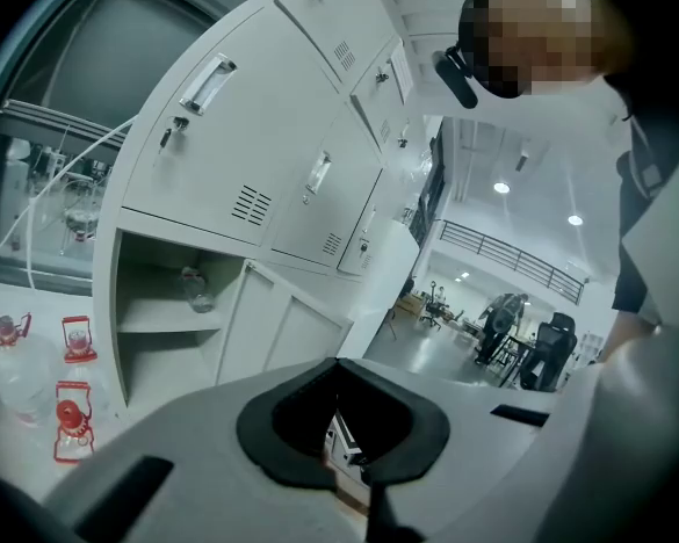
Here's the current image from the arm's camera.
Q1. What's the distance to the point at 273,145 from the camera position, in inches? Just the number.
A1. 11.0

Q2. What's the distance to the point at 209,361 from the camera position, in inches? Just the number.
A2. 17.9

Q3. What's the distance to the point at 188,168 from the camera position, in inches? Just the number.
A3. 7.5

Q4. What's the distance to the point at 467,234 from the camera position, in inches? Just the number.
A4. 185.1

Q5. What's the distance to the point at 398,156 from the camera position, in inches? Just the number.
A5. 25.7

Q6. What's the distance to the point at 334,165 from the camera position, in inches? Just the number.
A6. 16.5

